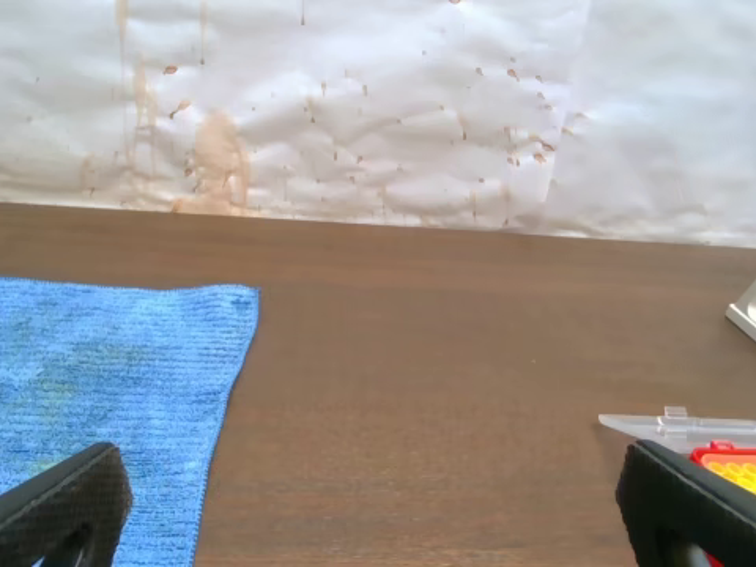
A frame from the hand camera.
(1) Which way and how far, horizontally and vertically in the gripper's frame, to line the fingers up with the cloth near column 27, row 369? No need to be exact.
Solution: Left 10 inches, down 5 inches.
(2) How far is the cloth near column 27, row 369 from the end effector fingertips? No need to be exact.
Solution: Approx. 13 inches.
